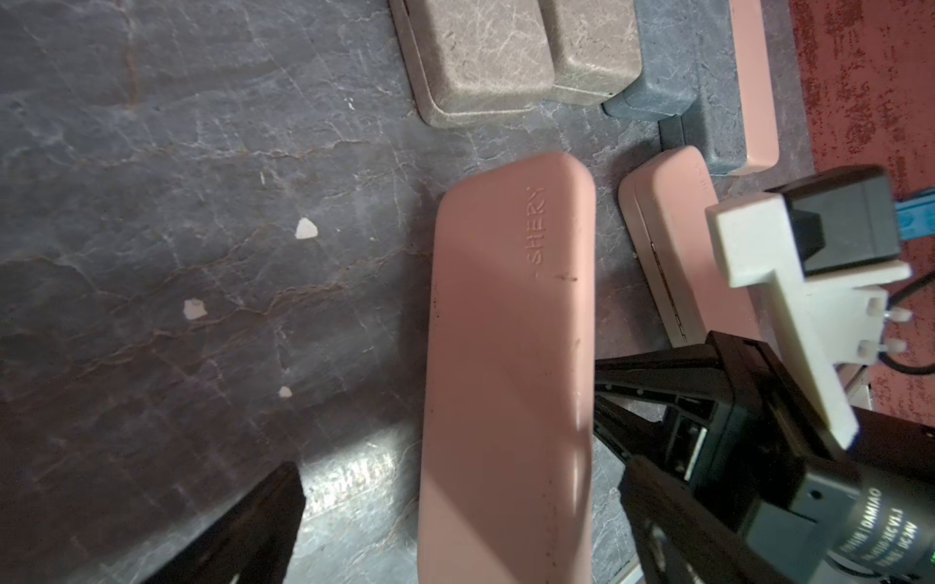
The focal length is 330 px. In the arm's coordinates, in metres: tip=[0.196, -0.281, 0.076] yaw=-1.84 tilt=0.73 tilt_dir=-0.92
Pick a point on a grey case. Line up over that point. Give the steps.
Grey case: pixel (475, 45)
Going straight down, the gripper lands at: (395, 417)
Gap right in the image ≈ 0.021 m
Gap up in the image ≈ 0.155 m
Image right, in the arm's axes = (cos(yaw), sin(yaw)) = (cos(-1.84), sin(-1.84)) = (-0.266, -0.964)
Image up, in the arm's axes = (-sin(yaw), cos(yaw)) = (0.964, -0.266)
Move = gap right * image right + gap up * image up = 0.021 * (-0.266, -0.964) + 0.155 * (0.964, -0.266) = (0.144, -0.061) m
Target = tip + move = (0.196, -0.281) + (0.144, -0.061) = (0.340, -0.342) m
Length of the move = sqrt(0.144^2 + (-0.061)^2) = 0.156 m
Already lined up (within 0.02 m)? 0.156 >= 0.02, so no
